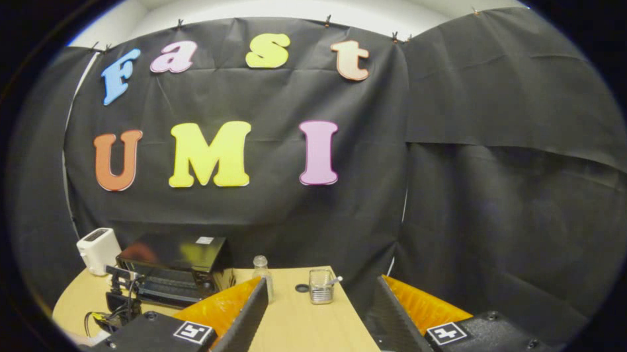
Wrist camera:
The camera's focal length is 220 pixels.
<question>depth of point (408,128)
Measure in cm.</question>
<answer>About 88.2cm.</answer>
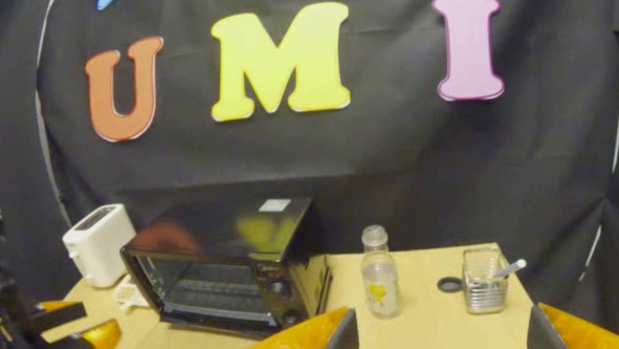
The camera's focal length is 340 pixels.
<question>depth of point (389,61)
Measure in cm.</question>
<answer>About 71.6cm.</answer>
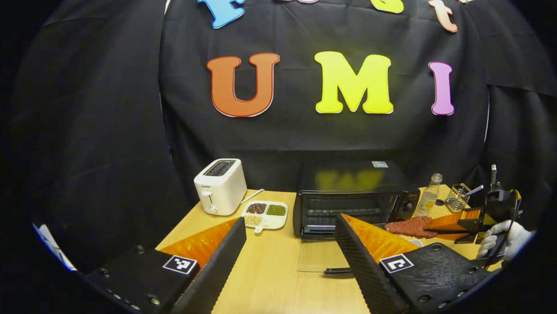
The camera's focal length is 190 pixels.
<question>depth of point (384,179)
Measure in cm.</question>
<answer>About 43.9cm.</answer>
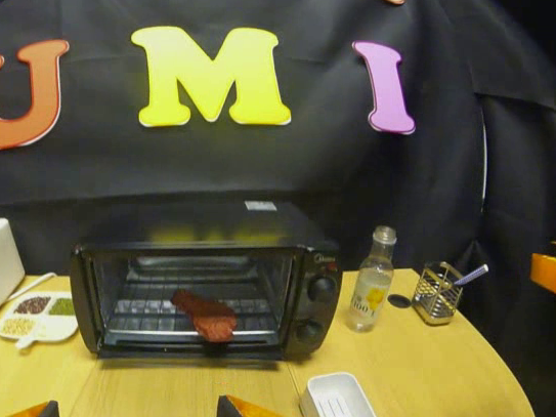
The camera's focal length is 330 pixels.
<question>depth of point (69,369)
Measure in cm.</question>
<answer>About 31.3cm.</answer>
